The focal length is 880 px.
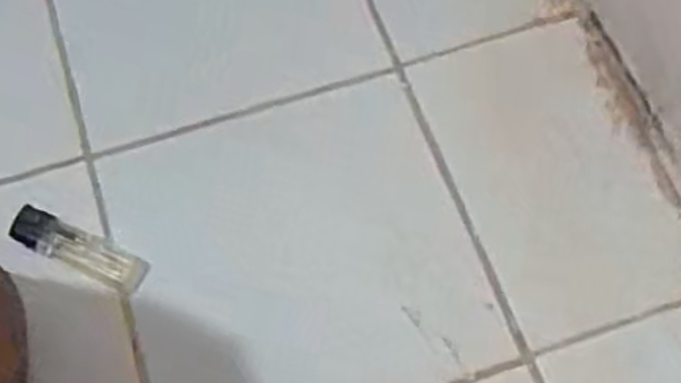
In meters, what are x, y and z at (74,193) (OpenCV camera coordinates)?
(-0.158, 0.001, 0.525)

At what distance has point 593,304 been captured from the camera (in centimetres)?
49.0

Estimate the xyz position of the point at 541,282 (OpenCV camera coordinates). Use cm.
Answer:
(11.4, 5.2, 49.9)

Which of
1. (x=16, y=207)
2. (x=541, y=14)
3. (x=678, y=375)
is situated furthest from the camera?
(x=541, y=14)

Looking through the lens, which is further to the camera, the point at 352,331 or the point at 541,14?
the point at 541,14

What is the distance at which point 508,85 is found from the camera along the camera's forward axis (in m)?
0.564

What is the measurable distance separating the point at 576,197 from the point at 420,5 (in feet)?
0.556

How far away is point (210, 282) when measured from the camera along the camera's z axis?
50.9 centimetres

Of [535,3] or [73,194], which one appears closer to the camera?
[73,194]

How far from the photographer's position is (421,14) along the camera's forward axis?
588mm

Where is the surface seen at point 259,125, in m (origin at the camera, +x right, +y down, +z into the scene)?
(-0.051, -0.042, 0.552)

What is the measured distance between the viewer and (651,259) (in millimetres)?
504

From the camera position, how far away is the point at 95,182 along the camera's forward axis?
0.530 m

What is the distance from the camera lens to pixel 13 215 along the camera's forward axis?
51.9cm

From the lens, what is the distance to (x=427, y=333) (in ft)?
1.609

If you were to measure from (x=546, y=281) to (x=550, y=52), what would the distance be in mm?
159

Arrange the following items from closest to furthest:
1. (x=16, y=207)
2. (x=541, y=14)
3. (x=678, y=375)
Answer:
1. (x=678, y=375)
2. (x=16, y=207)
3. (x=541, y=14)

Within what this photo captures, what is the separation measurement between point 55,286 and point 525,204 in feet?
0.912

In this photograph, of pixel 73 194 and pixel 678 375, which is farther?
pixel 73 194

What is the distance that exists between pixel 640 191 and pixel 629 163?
0.020 m

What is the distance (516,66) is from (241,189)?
19.4cm

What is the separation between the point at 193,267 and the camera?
0.513 meters

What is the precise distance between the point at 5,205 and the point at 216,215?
0.124m
